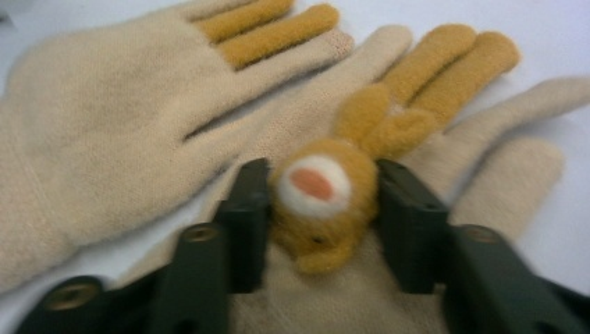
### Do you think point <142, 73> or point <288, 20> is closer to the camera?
point <142, 73>

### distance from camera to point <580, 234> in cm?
11.1 cm

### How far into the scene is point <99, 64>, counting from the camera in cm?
12.0 cm

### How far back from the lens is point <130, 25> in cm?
13.3 cm

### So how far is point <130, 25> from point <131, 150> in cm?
5.9 cm

